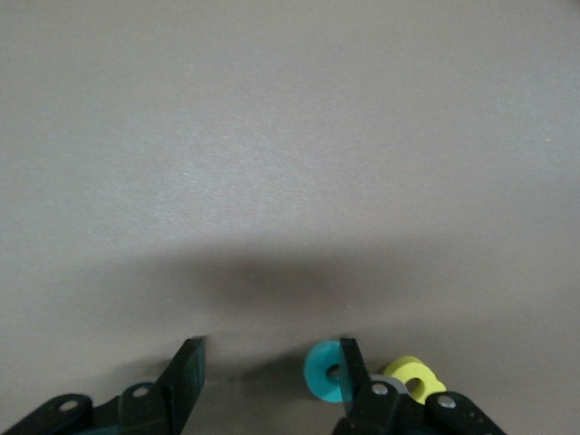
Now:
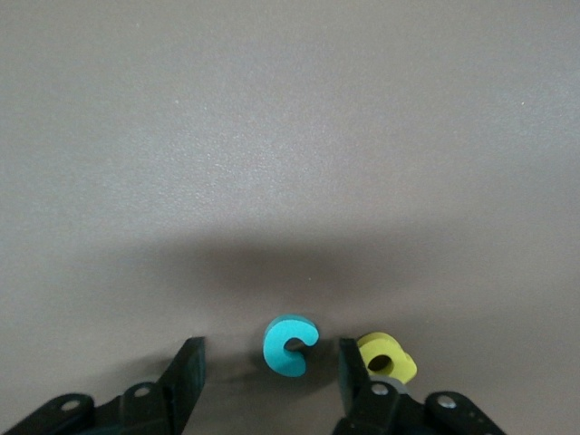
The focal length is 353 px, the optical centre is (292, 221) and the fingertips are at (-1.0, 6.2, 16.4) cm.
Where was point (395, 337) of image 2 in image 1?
[424, 361]
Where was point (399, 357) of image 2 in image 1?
[429, 379]
